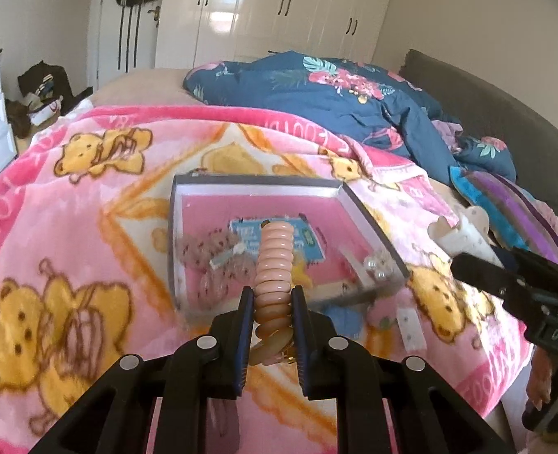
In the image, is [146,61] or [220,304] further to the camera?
[146,61]

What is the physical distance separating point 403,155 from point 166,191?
70.2cm

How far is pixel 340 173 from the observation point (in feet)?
1.80

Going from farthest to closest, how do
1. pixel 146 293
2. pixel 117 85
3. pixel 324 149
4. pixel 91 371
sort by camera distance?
pixel 117 85
pixel 324 149
pixel 146 293
pixel 91 371

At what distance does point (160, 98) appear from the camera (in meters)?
0.78

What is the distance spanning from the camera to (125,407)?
4.4 centimetres

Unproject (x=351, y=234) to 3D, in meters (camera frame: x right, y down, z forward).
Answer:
(0.121, 0.011, 0.409)

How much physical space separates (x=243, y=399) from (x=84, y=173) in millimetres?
422

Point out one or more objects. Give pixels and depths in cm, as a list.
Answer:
- grey-rimmed pink tray (259, 186): 41.6 cm
- peach ribbed plastic hair clip (274, 260): 12.0 cm

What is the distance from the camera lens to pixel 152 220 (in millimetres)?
322

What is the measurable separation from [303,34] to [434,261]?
2.69m

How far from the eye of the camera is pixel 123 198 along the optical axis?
336mm

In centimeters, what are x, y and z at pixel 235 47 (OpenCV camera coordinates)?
(-41.7, -180.9, 206.3)

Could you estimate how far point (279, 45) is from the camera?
214.2cm

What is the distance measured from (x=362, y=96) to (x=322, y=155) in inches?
9.73

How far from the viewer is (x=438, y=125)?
1003mm

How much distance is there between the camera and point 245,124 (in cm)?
55.4

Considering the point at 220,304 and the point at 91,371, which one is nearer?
the point at 91,371
